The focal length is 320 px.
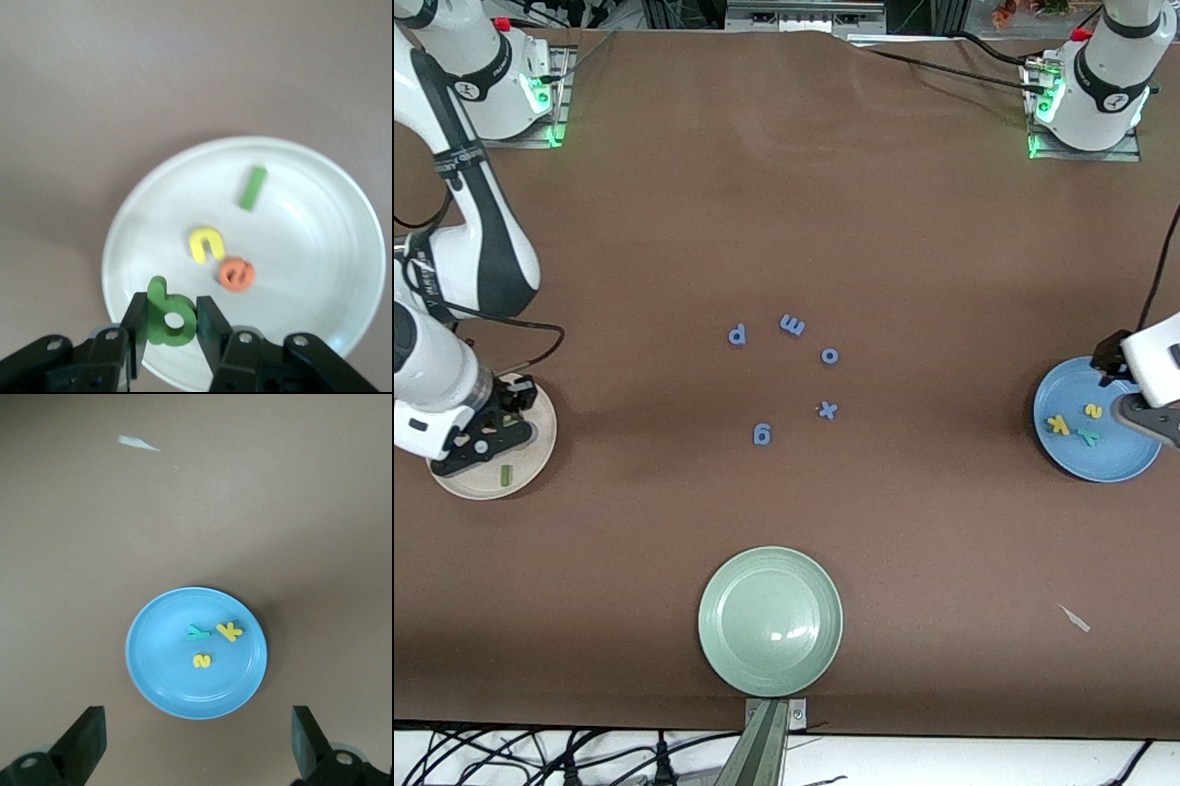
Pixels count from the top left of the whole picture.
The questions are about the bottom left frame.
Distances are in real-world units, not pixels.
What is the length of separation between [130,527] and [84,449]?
11.6 centimetres

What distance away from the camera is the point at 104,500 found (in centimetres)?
43.9

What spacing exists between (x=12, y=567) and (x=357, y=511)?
487mm

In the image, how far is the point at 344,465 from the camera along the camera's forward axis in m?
0.397

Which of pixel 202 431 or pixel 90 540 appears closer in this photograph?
pixel 202 431

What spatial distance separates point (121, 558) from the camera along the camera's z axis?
45.2 centimetres

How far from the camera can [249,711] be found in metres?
0.474

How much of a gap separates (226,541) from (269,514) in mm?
67

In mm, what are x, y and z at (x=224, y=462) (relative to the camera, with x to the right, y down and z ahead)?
(37, -167, 413)

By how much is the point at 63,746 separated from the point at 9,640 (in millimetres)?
441

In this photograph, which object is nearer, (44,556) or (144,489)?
(144,489)

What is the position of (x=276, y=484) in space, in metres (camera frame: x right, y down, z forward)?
(0.106, -0.139, 0.411)

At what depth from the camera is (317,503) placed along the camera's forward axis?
1.342ft

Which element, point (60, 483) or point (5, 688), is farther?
point (5, 688)

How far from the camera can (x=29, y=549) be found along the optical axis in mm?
464

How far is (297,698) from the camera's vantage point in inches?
18.17

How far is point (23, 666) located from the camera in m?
0.500

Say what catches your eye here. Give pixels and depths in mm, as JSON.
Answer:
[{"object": "blue plate", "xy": [160, 671], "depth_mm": 467}, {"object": "small white scrap", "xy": [140, 444], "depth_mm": 420}]
